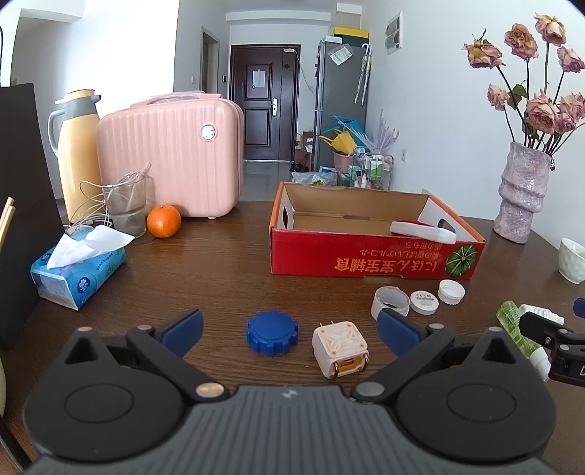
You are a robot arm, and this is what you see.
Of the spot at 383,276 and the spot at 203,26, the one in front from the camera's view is the spot at 383,276.
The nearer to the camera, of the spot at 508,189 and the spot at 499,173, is the spot at 508,189.
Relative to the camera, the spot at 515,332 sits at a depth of 24 cm.
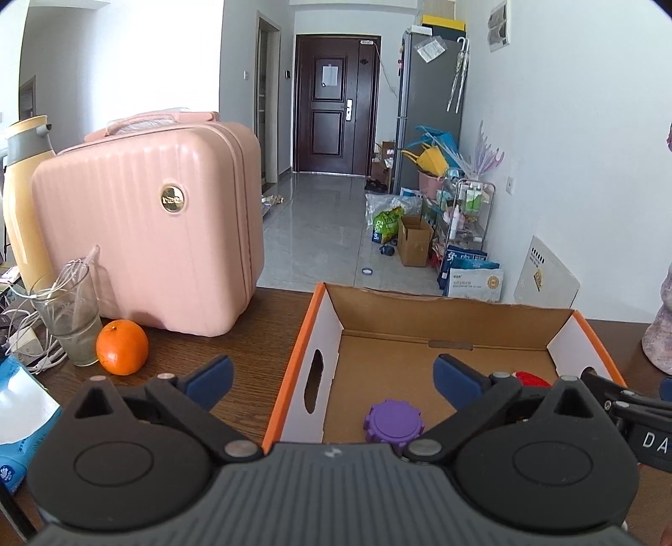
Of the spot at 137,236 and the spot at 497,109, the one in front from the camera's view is the spot at 137,236.
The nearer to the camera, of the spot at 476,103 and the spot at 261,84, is the spot at 476,103.
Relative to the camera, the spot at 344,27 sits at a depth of 325 cm.
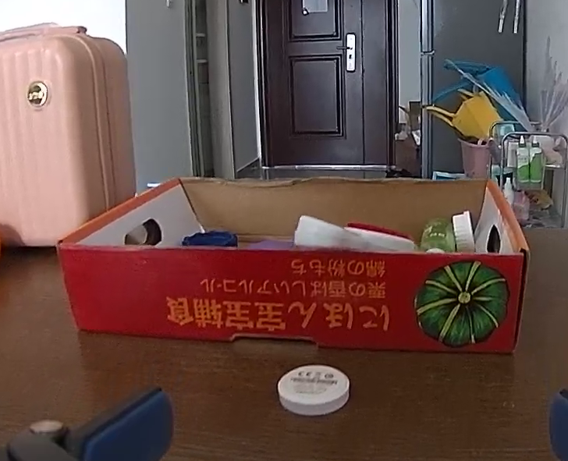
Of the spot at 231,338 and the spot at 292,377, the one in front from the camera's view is the spot at 292,377.
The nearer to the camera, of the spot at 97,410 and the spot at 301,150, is the spot at 97,410.
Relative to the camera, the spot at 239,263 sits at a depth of 37 cm.
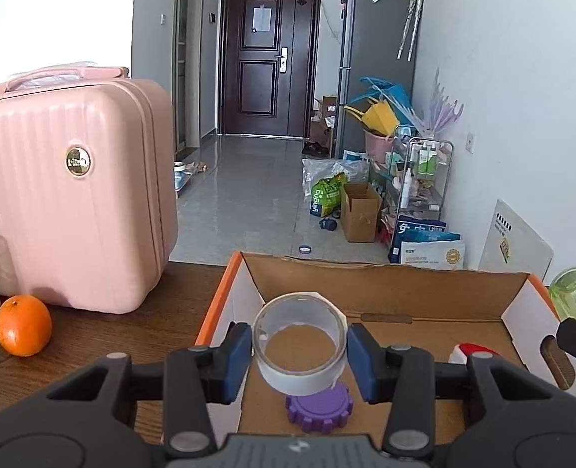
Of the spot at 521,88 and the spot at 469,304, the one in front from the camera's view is the spot at 469,304.
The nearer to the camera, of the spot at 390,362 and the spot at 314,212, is the spot at 390,362.
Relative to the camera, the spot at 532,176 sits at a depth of 105 cm.
